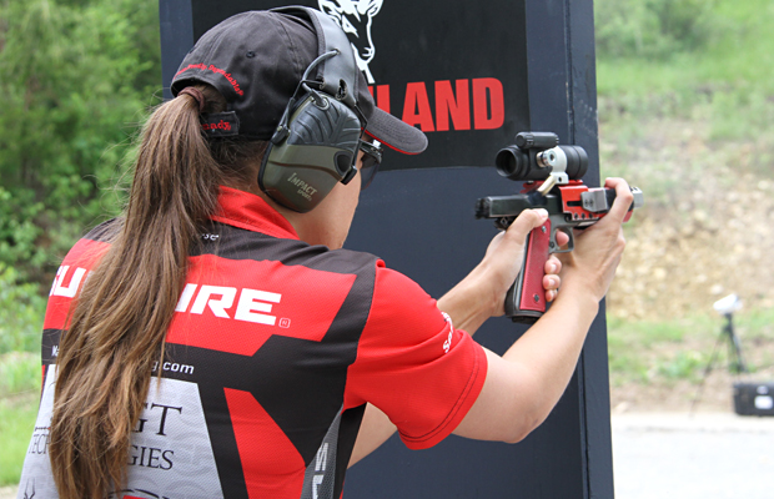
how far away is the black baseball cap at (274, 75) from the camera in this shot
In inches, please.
38

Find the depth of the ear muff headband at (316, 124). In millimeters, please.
972

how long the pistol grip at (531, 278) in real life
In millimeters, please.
119

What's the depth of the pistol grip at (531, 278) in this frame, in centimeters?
118

